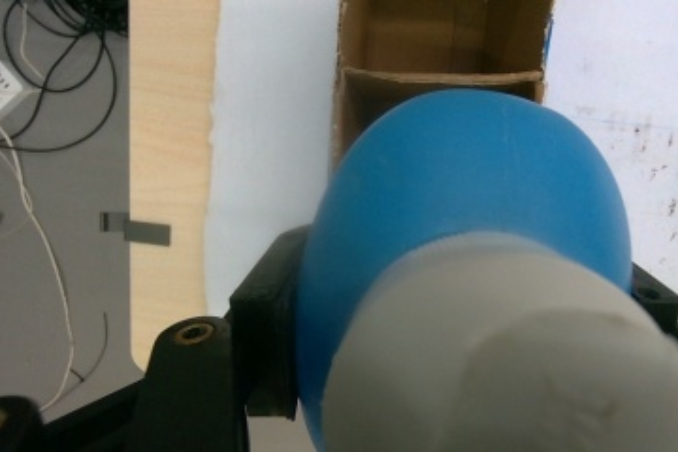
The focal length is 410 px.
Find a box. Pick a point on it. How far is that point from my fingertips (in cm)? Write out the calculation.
Where the fingertips would meet: pixel (428, 253), depth: about 11.4 cm
Box: pixel (419, 46), depth: about 34.2 cm
Ahead = object depth - fingertip depth = 34.2 - 11.4 = 22.8 cm
Right of the fingertips: about 1.1 cm
Down from the fingertips: about -15.9 cm
Distance = sqrt(ahead^2 + right^2 + down^2) = sqrt(22.8^2 + 1.1^2 + (-15.9)^2) = 27.8 cm
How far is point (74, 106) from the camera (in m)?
1.005
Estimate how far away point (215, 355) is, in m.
0.075
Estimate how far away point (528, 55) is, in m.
0.216
